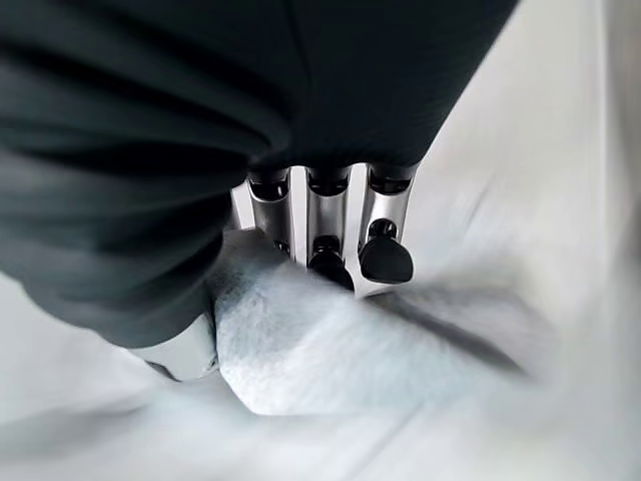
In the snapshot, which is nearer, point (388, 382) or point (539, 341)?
point (388, 382)

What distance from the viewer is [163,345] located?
91 millimetres

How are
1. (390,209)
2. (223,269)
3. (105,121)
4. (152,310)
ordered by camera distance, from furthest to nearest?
(390,209) → (223,269) → (152,310) → (105,121)

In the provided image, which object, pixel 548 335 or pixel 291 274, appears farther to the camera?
pixel 548 335

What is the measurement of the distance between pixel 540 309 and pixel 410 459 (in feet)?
0.50

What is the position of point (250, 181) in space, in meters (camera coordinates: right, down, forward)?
(-0.022, -0.030, 0.129)

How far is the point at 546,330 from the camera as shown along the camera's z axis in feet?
0.71

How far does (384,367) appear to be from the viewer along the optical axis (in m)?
0.12

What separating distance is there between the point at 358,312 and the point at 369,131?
6.4 centimetres

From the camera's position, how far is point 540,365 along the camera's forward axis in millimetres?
216

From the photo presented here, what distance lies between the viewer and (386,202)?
0.14 m

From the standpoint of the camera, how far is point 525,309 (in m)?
0.22

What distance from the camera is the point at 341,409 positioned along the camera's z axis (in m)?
0.12

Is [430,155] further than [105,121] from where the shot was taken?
Yes

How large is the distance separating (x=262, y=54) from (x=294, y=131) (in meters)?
0.03

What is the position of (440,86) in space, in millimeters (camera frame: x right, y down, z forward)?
(31, -38, 72)

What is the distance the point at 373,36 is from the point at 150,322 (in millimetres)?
76

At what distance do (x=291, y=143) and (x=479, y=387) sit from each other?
228mm

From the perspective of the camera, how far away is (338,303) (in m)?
0.12

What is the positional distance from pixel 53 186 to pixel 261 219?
0.11 metres

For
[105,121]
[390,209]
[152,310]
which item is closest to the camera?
[105,121]

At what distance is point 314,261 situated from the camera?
0.467 feet

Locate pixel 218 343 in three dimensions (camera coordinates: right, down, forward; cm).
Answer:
(-2.9, 2.9, 10.5)
